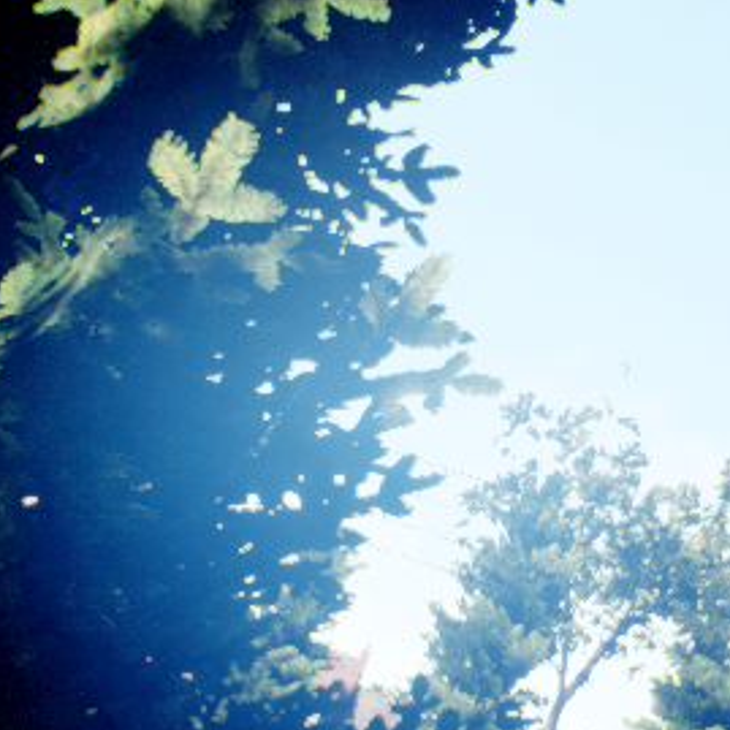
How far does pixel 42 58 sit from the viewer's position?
4.23m

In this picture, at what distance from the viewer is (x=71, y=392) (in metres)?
4.01

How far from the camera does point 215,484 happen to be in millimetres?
3339

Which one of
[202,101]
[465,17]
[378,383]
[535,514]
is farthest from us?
[535,514]

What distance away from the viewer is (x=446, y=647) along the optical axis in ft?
73.9

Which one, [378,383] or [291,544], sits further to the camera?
[291,544]

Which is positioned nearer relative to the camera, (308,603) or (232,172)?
(232,172)

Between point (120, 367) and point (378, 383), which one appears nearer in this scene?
point (378, 383)

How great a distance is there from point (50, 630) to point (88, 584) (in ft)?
0.58

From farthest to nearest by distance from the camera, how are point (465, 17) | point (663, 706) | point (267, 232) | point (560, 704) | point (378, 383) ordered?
point (560, 704)
point (663, 706)
point (465, 17)
point (267, 232)
point (378, 383)

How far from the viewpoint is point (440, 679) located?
22.4 m

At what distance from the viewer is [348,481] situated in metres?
3.55

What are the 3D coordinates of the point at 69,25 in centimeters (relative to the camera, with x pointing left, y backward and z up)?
(120, -413, 141)

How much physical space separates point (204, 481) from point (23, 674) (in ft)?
3.14

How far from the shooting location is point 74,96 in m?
3.28

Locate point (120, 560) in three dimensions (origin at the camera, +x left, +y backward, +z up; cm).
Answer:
(80, -313, -68)

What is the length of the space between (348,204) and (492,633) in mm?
19395

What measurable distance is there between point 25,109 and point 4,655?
2.46 metres

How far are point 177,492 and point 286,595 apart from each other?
19.9 meters

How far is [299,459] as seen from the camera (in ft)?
11.5

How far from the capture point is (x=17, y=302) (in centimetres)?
260

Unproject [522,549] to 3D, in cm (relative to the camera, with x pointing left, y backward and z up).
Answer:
(-427, -2256, -499)

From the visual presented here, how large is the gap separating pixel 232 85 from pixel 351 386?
1196 millimetres
